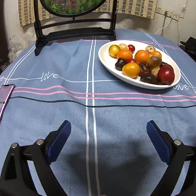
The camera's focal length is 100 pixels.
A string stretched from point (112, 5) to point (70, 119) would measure 44.5 cm.
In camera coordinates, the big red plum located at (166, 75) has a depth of 17.0 cm.
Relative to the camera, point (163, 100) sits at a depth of 20.1 cm.
